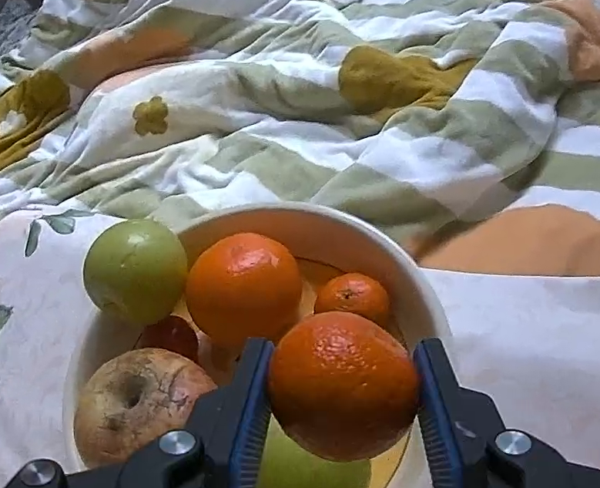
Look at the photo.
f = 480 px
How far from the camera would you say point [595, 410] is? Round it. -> 18 centimetres
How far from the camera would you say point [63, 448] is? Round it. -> 25 centimetres
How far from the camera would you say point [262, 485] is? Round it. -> 16 centimetres
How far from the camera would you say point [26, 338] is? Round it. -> 30 centimetres
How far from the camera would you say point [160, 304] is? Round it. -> 22 centimetres
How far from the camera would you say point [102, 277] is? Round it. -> 22 centimetres
